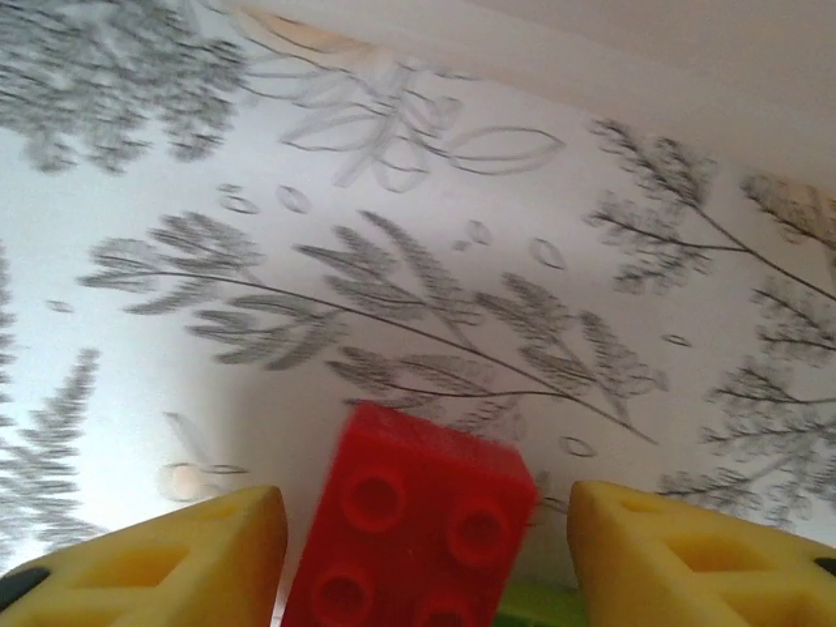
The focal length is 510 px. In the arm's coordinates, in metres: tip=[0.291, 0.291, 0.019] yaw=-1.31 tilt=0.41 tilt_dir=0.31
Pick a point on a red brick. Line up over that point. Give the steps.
Red brick: at (412, 524)
Where the gripper would land: (428, 507)
Gap right in the image ~ -0.002 m
Gap up in the image ~ 0.005 m, after correcting for the viewing angle (in raw pixels, the point is below the landing spot)
Image right, in the arm's axes = (cos(yaw), sin(yaw)) = (cos(-1.31), sin(-1.31)) = (0.258, -0.966)
Image up, in the arm's axes = (-sin(yaw), cos(yaw)) = (0.966, 0.258)
Move = gap right * image right + gap up * image up = -0.002 * (0.258, -0.966) + 0.005 * (0.966, 0.258) = (0.004, 0.003) m
Goal = tip + move = (0.291, 0.291) + (0.004, 0.003) = (0.295, 0.294) m
Distance to move = sqrt(0.004**2 + 0.003**2) = 0.005 m
Lined up already (within 0.02 m)? 0.005 < 0.02, so yes
